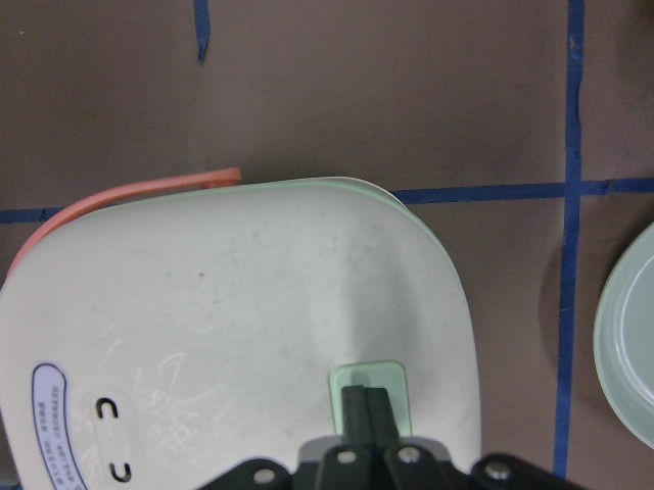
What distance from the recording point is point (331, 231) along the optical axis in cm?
15.6

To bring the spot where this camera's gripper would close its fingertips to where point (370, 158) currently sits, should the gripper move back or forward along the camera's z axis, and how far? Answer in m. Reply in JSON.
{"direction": "forward", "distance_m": 0.167}

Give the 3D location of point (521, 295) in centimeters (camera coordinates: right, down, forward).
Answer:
(13.3, 3.8, 33.4)

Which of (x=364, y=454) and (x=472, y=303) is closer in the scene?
(x=364, y=454)

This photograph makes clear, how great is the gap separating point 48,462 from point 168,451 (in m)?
0.049

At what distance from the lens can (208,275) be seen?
15.9 cm

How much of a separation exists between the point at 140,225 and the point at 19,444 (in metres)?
0.099

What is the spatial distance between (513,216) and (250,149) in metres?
0.189

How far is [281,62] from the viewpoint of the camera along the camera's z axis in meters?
0.321

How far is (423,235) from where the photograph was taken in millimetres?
168

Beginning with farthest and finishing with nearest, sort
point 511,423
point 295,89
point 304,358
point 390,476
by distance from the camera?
point 511,423, point 295,89, point 304,358, point 390,476

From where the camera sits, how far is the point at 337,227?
0.515ft

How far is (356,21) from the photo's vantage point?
0.312 metres

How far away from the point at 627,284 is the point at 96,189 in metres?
0.376

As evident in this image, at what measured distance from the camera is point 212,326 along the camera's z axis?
160 millimetres

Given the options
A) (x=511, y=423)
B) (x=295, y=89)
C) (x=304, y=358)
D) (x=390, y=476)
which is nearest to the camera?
(x=390, y=476)

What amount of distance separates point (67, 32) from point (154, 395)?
290mm

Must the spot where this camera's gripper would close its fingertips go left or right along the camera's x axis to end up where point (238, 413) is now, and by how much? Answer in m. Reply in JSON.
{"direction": "left", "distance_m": 0.044}

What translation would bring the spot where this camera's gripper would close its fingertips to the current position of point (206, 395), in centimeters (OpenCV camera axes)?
(-5.5, -0.7, 0.4)

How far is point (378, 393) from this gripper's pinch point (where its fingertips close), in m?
0.014

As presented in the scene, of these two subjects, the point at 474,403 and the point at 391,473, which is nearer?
the point at 391,473

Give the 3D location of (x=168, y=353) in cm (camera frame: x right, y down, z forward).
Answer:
(-5.7, 3.9, 16.3)

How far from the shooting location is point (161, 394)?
6.51 inches

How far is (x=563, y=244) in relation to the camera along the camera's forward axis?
0.325 meters

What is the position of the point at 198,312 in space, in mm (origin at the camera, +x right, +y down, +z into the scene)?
(-45, 24, 160)

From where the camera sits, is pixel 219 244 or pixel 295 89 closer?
pixel 219 244

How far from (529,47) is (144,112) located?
266mm
